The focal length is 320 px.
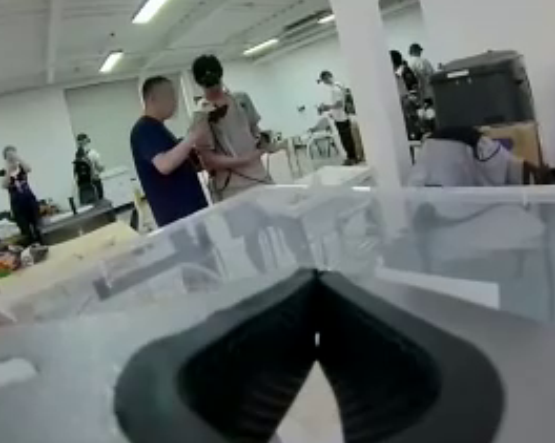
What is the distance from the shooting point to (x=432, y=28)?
83.12 inches

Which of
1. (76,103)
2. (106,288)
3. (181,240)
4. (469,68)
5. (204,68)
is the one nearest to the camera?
(106,288)

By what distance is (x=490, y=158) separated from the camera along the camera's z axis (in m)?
1.160

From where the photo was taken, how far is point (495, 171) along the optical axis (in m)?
1.163

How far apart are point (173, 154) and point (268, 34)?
11.556 feet

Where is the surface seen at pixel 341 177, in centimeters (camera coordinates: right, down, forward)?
(41.7, -27.7, 205.4)

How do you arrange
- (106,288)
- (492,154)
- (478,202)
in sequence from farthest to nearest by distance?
(492,154)
(106,288)
(478,202)

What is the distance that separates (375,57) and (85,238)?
239.3 centimetres

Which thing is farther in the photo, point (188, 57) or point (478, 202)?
point (188, 57)

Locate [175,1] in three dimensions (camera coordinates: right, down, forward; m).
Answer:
(-1.372, -2.634, 3.274)

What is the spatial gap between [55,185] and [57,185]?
3.7 cm

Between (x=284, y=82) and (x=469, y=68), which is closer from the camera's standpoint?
(x=469, y=68)

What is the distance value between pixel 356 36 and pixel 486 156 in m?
1.139

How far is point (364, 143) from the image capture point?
2050mm

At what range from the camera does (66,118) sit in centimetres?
473.6

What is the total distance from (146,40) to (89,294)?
5.101 metres

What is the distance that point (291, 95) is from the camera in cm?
503.2

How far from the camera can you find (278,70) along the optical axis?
500.5cm

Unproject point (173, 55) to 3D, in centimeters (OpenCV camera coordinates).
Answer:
(-174.5, -253.8, 454.4)

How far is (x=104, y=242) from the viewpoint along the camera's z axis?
2.136 m

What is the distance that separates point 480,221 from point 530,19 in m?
2.450

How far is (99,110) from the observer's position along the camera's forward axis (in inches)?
185.20

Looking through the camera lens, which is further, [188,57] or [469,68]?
[188,57]
